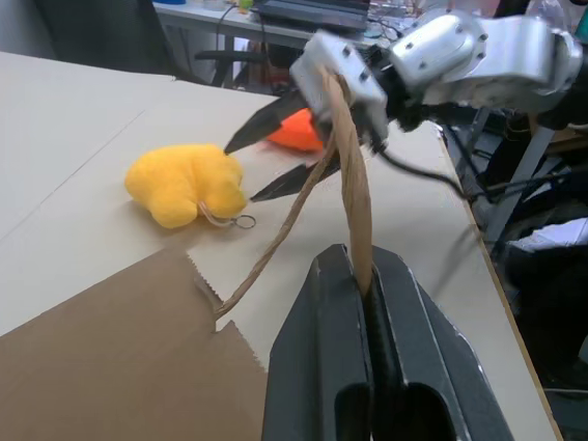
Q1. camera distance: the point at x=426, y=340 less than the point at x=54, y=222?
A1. yes

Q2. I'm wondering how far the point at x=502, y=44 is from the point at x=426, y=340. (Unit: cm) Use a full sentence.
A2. The estimated distance from the point at x=502, y=44 to the point at x=426, y=340 is 28.8cm.

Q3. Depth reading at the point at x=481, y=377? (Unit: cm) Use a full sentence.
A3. Measured from the camera, the point at x=481, y=377 is 5.9cm away.

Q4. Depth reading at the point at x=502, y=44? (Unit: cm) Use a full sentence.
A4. Looking through the camera, the point at x=502, y=44 is about 28.1cm away.

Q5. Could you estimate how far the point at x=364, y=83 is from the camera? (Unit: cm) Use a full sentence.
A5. Along the camera's viewing axis, the point at x=364, y=83 is 26.9cm out.

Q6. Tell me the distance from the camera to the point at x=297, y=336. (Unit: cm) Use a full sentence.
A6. The distance from the camera to the point at x=297, y=336 comes out to 6.6cm.

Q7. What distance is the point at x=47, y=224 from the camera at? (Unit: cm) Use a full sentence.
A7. The camera is separated from the point at x=47, y=224 by 36.6cm.

